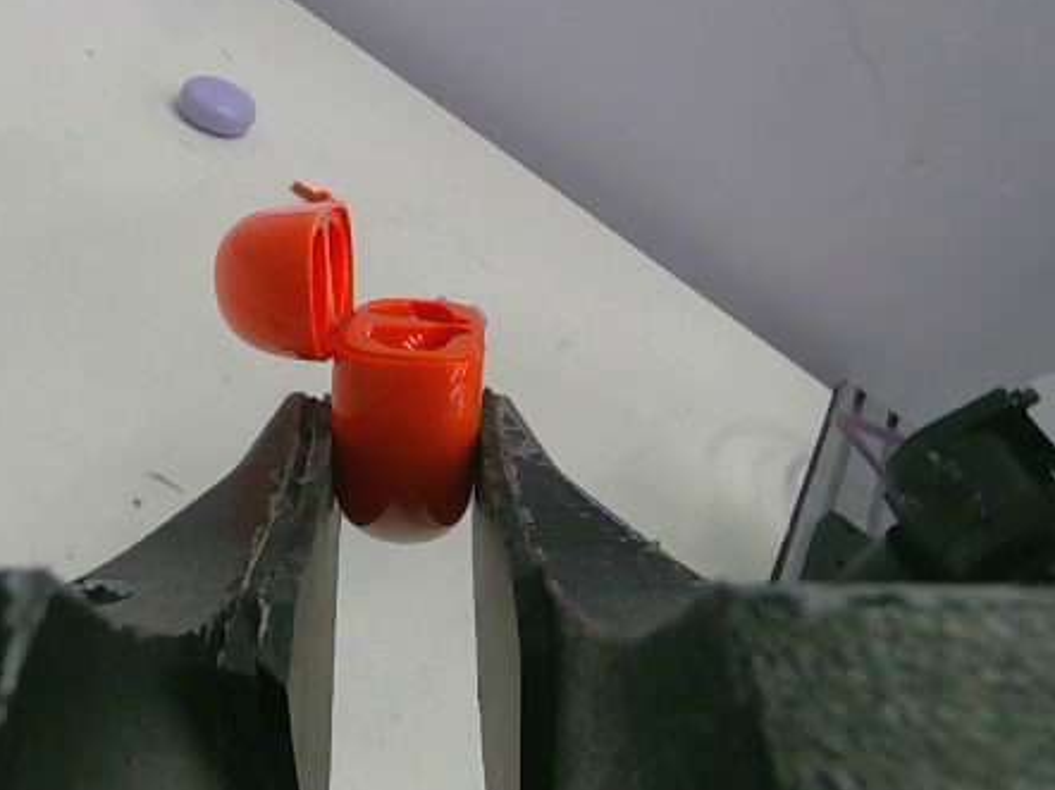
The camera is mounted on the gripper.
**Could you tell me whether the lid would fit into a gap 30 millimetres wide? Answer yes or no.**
yes

